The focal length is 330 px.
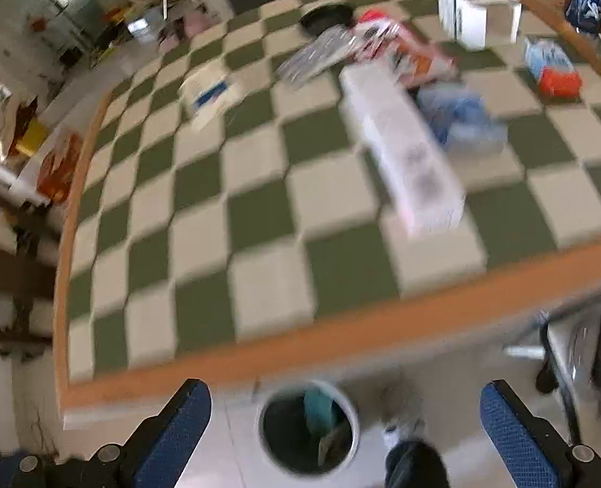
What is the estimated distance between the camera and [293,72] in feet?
1.327

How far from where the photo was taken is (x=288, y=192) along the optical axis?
32.5 cm

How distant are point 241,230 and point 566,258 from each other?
304mm

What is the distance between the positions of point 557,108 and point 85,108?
3.288 metres

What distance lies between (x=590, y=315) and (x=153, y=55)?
3.084 m

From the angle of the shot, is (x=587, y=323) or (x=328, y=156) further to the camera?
(x=587, y=323)

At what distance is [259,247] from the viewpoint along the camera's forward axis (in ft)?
1.021

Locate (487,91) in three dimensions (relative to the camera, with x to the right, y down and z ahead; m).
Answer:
(0.203, -0.183, 0.305)

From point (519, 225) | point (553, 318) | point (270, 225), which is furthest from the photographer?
point (553, 318)

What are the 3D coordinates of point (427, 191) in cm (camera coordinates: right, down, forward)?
(9.7, -4.3, 24.4)

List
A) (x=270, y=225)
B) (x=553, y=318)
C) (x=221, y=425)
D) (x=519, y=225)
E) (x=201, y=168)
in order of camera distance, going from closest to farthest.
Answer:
(x=519, y=225)
(x=270, y=225)
(x=201, y=168)
(x=553, y=318)
(x=221, y=425)

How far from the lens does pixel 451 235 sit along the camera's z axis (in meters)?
0.257

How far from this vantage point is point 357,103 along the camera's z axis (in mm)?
316

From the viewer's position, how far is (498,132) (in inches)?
10.66

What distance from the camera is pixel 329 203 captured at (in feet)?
1.002

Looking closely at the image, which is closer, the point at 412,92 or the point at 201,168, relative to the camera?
the point at 412,92

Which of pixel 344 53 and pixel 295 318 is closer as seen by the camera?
pixel 295 318

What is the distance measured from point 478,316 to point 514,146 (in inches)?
7.03

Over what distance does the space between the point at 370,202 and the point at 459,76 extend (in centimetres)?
20.7

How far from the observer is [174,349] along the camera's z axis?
30.1 cm

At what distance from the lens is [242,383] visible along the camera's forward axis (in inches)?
10.46

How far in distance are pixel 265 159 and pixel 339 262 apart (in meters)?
0.149

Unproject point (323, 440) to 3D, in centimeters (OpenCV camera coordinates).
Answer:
(4.8, 49.4, 73.1)
